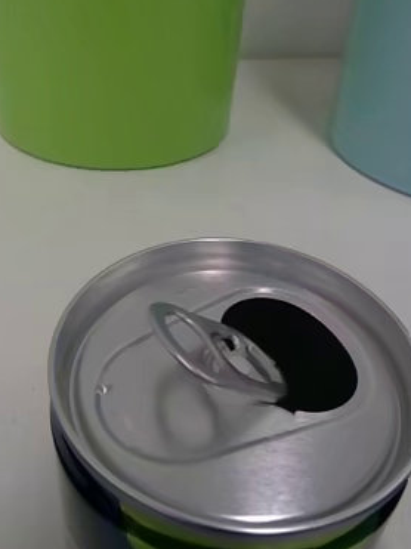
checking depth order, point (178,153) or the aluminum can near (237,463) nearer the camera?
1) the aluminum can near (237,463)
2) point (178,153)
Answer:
1)
